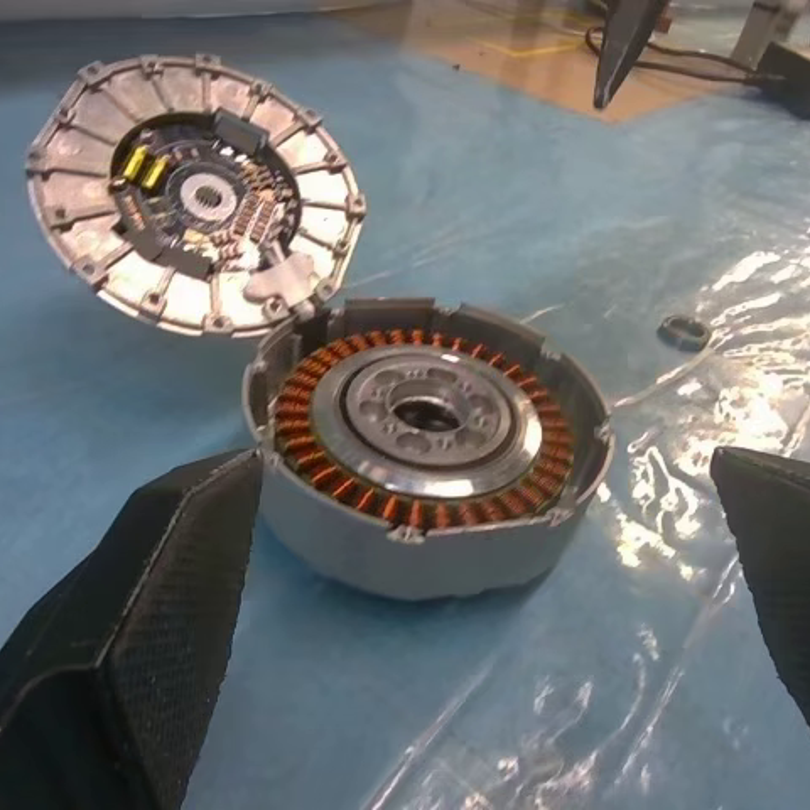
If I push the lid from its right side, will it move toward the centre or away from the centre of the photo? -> Away from the centre
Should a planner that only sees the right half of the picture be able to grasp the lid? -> No
